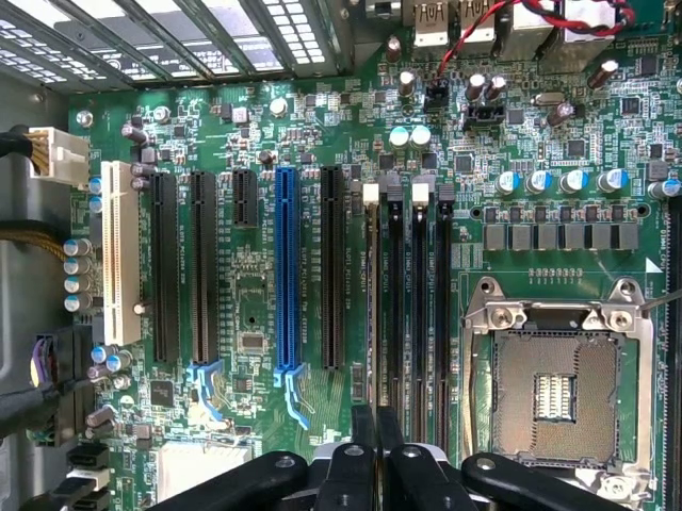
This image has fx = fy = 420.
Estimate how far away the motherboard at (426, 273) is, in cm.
19.2
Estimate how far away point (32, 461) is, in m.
0.20
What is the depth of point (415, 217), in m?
0.18
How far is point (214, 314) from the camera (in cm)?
20.1
